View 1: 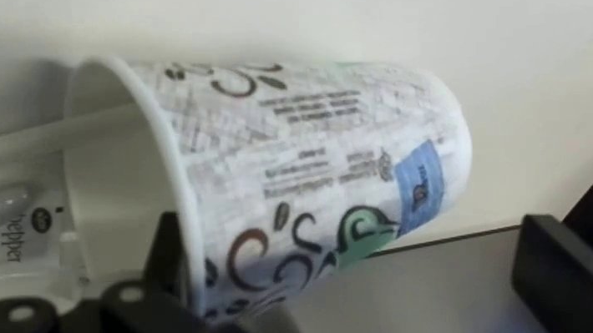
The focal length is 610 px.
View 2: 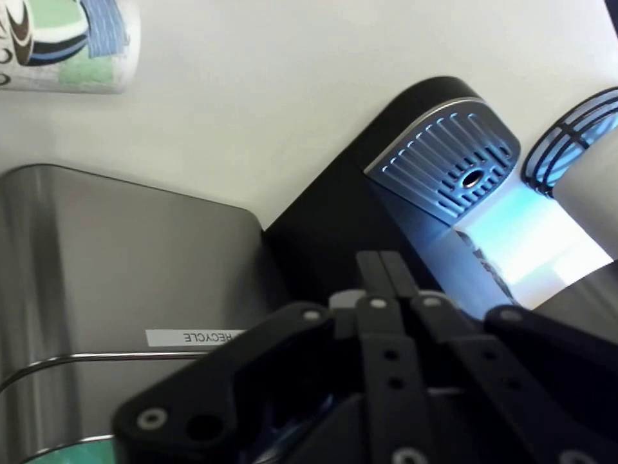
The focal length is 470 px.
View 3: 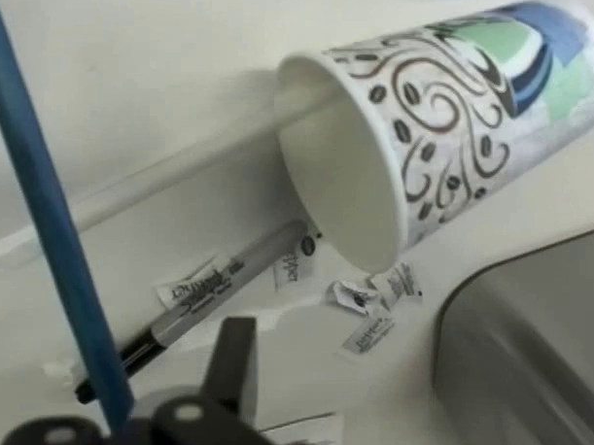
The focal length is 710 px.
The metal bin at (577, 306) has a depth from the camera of 375 mm.
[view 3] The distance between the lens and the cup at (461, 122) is 237 mm.
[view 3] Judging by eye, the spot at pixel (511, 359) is 363 mm from the camera.
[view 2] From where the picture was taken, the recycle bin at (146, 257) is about 338 mm away.
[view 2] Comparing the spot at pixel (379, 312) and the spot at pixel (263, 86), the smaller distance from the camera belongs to the spot at pixel (379, 312).
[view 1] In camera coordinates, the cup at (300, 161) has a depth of 144 mm.
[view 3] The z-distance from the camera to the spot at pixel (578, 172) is 391 mm.
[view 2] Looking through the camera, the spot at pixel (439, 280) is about 387 mm away.
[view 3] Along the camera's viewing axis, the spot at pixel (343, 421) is 436 mm out.
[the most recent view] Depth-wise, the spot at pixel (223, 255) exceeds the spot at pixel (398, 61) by 90 mm.
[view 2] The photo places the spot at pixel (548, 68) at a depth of 491 mm.
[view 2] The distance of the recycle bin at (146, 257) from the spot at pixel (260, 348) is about 256 mm.
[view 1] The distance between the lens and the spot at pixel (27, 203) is 198 mm.
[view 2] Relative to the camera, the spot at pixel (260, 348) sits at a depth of 105 mm.
